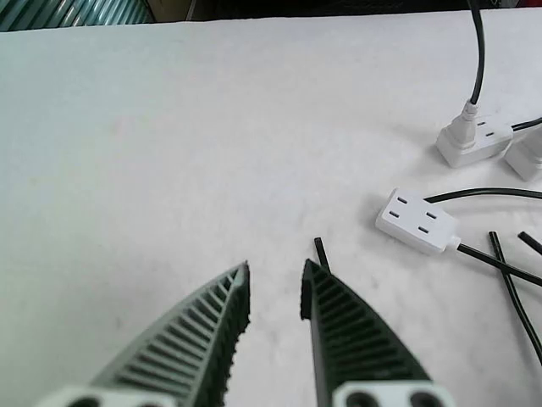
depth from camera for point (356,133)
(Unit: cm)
29.3 centimetres
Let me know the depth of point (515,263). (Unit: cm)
24.1 centimetres
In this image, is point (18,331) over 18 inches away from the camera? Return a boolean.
false
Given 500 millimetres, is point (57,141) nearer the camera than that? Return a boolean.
true
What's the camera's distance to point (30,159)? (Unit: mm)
314 millimetres
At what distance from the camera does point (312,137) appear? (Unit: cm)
29.5 centimetres
